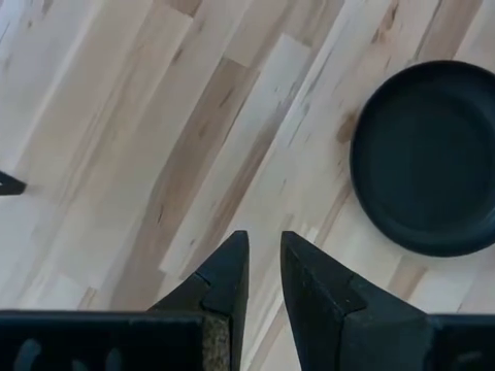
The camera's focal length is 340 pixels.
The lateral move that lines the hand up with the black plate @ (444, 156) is 0.21 m to the right.
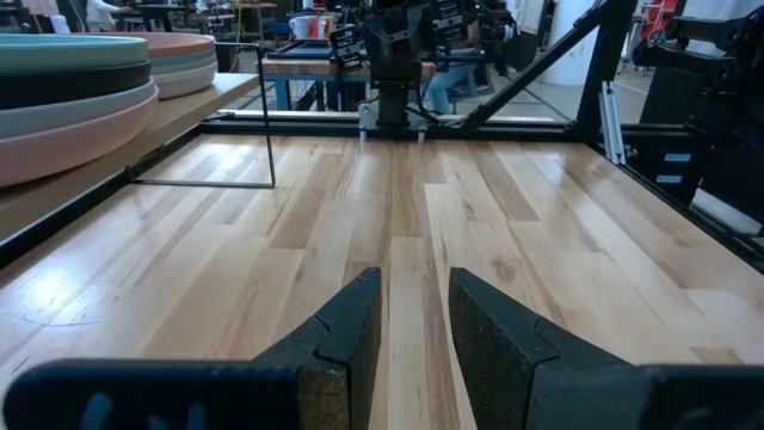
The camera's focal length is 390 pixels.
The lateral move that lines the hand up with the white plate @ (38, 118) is 0.15 m to the left.
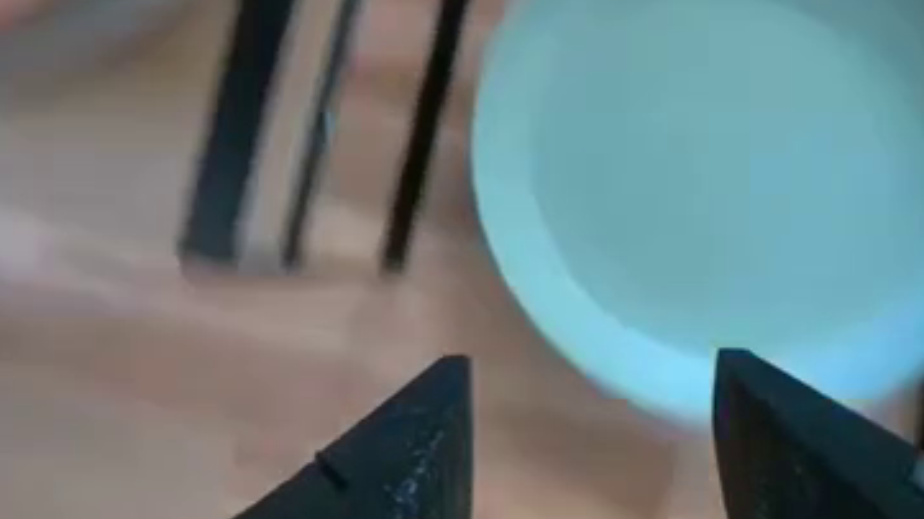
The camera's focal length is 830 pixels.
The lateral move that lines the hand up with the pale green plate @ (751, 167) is 0.08 m to the right.
